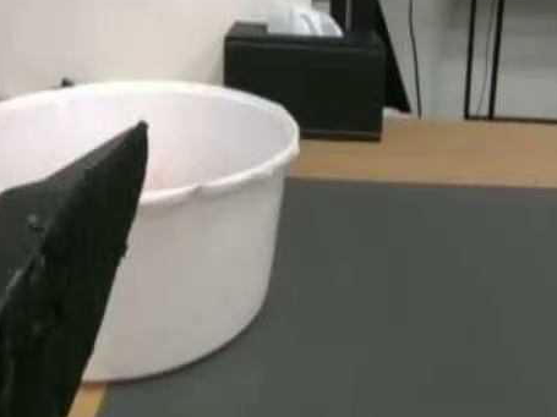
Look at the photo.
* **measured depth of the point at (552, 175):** 65.9 cm.
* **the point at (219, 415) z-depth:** 33.3 cm.
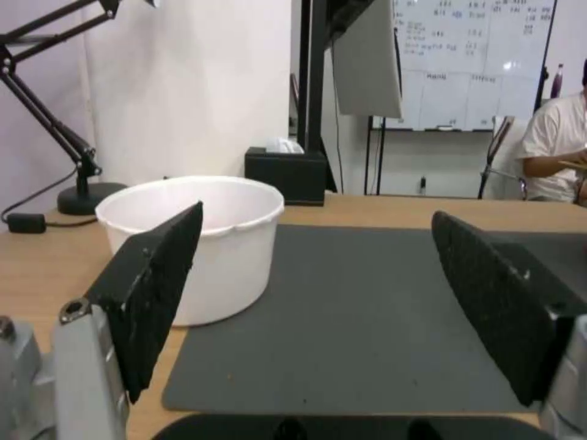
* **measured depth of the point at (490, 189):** 217.5 cm.
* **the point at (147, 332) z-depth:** 8.6 cm.
